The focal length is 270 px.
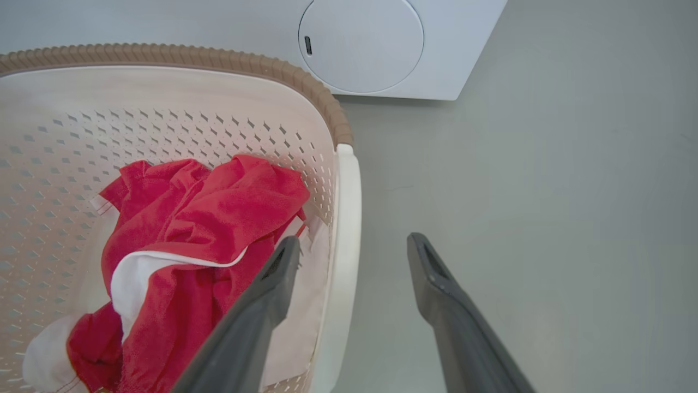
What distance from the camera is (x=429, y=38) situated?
212 mm

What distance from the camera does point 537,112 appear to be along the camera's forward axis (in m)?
0.312

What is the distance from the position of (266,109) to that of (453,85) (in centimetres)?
18.5

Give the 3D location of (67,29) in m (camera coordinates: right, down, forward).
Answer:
(-0.254, -0.152, 0.223)

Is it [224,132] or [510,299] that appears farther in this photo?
[510,299]

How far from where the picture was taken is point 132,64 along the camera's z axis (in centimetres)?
16.0

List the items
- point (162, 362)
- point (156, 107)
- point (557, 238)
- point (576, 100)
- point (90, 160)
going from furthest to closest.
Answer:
point (576, 100) → point (557, 238) → point (90, 160) → point (156, 107) → point (162, 362)

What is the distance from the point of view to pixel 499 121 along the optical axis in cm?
30.9

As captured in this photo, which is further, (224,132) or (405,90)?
(405,90)

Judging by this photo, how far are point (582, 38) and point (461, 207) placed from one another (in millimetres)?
313

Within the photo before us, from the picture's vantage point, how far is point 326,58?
0.788ft

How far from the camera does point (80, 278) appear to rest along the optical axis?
0.777 ft

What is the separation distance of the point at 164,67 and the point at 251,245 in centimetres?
12.3

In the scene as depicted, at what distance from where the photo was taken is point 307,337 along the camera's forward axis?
0.679 feet

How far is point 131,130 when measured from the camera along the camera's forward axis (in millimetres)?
213

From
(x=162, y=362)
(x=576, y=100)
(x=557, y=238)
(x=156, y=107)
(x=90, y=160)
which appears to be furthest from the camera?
(x=576, y=100)

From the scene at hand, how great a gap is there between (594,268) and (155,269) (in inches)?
14.75

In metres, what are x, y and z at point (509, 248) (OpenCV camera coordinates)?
(0.160, 0.050, 0.265)

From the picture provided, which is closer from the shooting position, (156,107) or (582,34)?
(156,107)

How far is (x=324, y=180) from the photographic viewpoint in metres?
0.207

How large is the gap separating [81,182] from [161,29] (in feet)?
0.502

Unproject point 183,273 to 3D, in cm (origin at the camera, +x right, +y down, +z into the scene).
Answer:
(-10.6, 4.9, 17.0)

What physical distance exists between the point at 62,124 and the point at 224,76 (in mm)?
151
